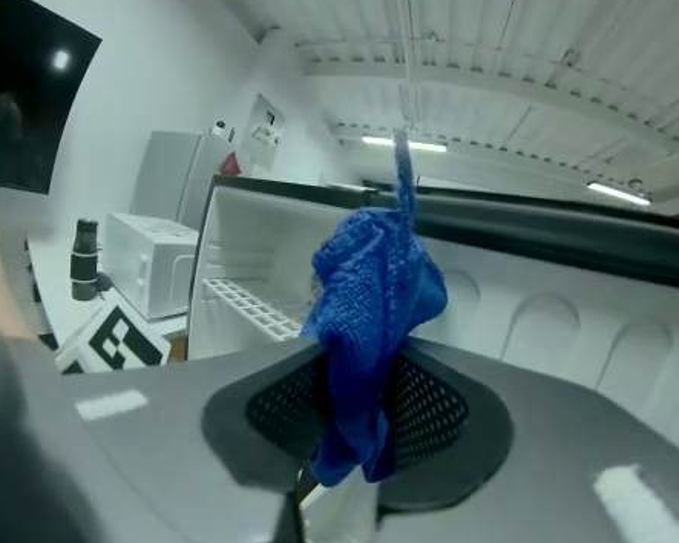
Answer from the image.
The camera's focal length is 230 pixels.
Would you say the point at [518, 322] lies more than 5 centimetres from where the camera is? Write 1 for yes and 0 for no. 1
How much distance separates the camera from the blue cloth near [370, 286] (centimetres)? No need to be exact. Estimated at 7 centimetres.
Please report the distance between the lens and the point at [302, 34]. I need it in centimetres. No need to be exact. The depth is 153 centimetres.
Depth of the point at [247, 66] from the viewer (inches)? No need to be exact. About 61 inches.
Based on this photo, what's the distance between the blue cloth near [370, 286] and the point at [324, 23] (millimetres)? approx 2522 millimetres
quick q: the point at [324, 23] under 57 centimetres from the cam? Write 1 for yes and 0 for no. 0
